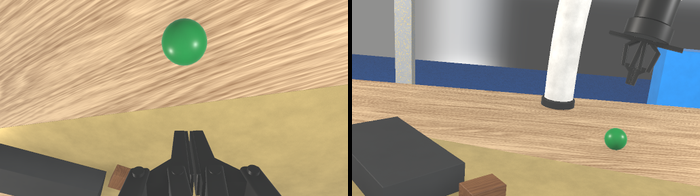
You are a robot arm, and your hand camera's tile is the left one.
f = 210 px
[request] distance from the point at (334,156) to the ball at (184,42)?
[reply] The distance from the point at (334,156) to the ball at (184,42) is 11.8 inches.
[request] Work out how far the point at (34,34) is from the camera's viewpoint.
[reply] The picture puts the point at (34,34) at a depth of 9.0 inches.
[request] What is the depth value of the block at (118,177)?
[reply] The distance between the lens and the block at (118,177) is 14.6 inches.
